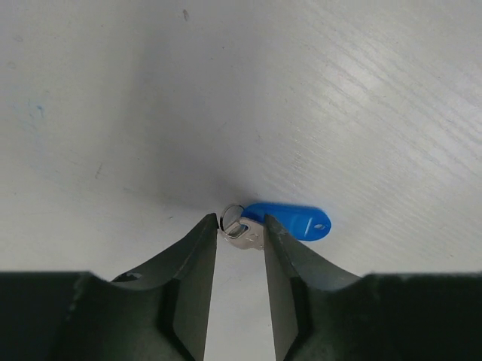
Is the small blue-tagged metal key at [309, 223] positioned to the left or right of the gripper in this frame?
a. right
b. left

a

